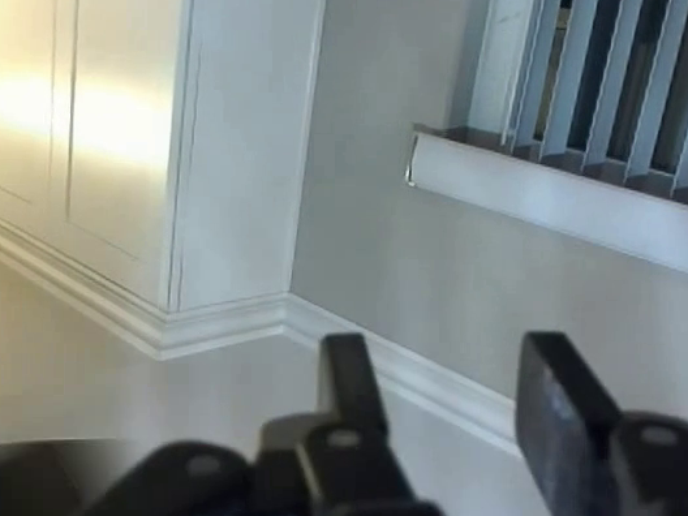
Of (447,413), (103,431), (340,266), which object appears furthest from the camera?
(340,266)

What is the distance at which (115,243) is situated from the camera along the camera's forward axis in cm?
188.2

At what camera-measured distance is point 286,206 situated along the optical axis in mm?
1940

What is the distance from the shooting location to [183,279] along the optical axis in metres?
1.807

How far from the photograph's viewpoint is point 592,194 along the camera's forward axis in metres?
1.466

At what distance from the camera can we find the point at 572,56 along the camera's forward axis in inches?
61.35

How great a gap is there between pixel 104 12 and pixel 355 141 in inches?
21.24

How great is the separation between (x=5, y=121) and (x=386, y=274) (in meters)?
0.984

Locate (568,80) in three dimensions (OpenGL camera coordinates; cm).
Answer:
(35.5, 28.2, -157.2)

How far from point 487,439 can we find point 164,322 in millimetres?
638

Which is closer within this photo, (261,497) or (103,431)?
(261,497)

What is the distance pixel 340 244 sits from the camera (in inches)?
74.54

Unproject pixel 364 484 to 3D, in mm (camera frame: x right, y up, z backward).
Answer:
(2, -28, -117)

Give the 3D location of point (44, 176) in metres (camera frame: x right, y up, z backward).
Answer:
(-0.653, 0.178, -2.059)

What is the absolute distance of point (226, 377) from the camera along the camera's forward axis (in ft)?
5.691

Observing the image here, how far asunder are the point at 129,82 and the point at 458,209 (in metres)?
0.657

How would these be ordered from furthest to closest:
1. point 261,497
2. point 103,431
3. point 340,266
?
point 340,266 → point 103,431 → point 261,497

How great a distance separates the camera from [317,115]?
1917mm

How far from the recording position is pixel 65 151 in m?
1.987

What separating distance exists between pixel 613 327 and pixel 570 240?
151mm

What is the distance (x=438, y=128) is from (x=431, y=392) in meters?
0.469

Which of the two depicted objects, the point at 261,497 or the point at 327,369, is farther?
the point at 327,369

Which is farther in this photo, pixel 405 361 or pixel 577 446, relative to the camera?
pixel 405 361
